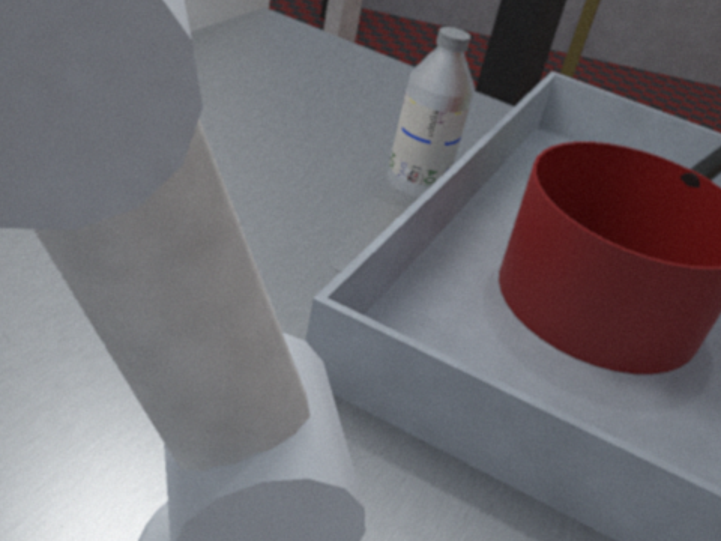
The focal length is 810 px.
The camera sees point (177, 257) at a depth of 27.1 cm.
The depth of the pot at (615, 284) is 62.7 cm.
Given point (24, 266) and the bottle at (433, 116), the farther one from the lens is the bottle at (433, 116).
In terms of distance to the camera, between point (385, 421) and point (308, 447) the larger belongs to point (385, 421).
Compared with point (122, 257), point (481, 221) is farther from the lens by 56.7 cm.
